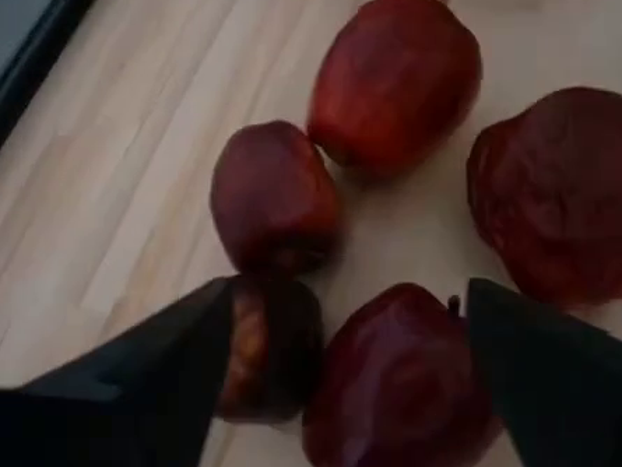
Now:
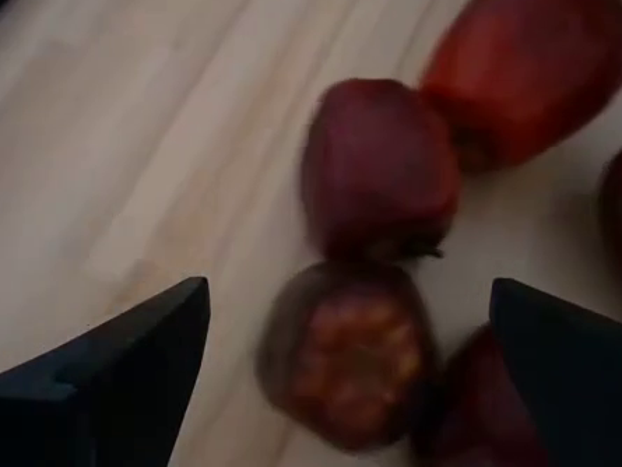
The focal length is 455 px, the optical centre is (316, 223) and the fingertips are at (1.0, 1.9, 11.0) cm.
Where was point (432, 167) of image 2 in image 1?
[301, 188]
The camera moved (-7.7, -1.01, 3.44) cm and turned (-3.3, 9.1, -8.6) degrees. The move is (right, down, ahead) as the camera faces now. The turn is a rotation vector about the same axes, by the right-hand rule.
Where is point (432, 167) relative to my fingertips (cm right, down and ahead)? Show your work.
Same point in image 1: (301, 188)
Lens distortion: small
Without the rotation = (301, 188) rotated by (3.3, -9.1, 8.6) degrees = (235, 153)
Disparity in x = 235 - 432 = -197 px
Pixels from centre = 235 - 316 = -81 px
Depth = (focal length * move right - pixels from centre * move ahead) / disparity = (455 * (-7.7) - (-81) * 3.44) / (-197) = (-3503.5 - (-278.64)) / (-197) = -3224.86 / (-197) = 16.4 cm
Right of the camera = (x - centre x) * depth / focal length = (432 - 316) * 16.4 / 455 = 4.2 cm
Down from the camera = (y - centre y) * depth / focal length = (167 - 223) * 16.4 / 455 = -2.0 cm
Offset = (right, down, depth) - fingertips = (4.2, -2.0, 16.4) - (1.0, 1.9, 11.0) = (3.2, -3.9, 5.4) cm
Between the fingers? no
